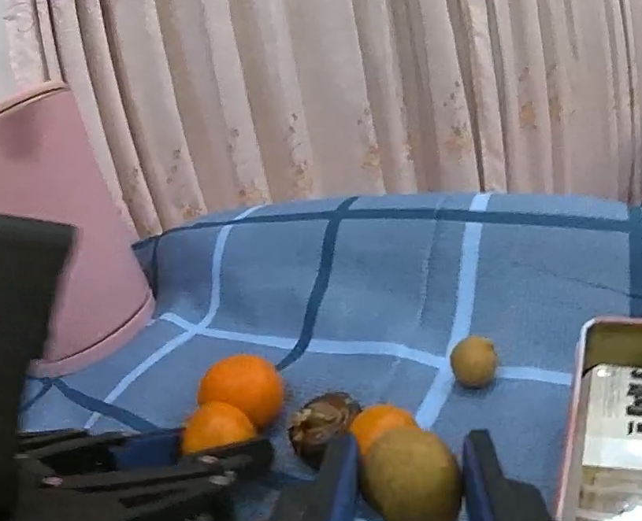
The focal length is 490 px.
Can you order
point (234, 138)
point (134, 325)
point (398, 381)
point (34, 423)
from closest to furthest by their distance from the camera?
1. point (398, 381)
2. point (34, 423)
3. point (134, 325)
4. point (234, 138)

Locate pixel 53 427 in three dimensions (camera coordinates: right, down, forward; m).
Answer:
(-0.194, 0.108, 0.290)

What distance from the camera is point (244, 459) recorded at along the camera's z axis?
0.189 m

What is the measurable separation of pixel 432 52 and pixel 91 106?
2.867 ft

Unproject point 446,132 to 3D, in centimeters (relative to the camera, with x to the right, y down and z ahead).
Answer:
(34.3, -37.0, 130.9)

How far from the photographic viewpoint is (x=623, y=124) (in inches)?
70.70

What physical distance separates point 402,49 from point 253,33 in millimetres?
436

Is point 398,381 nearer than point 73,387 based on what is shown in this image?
Yes

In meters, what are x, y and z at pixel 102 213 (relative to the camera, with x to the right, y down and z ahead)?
(-0.188, -0.044, 0.383)

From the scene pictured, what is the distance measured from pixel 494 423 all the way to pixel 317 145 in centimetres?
107.7

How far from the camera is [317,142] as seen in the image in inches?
47.78

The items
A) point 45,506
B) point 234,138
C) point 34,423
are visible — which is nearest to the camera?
point 45,506

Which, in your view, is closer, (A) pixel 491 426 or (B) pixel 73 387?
(A) pixel 491 426

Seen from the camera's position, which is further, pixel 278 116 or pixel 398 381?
pixel 278 116

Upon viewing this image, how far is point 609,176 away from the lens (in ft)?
6.081

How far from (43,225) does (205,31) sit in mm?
999

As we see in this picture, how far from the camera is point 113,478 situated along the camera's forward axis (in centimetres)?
14.0

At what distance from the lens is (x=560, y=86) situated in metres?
1.563

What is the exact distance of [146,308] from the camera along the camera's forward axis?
16.50 inches

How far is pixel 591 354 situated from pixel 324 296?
0.186 meters

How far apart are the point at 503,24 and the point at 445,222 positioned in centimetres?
134.7

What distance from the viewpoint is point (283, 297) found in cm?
35.1

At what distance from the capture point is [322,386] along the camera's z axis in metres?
0.269
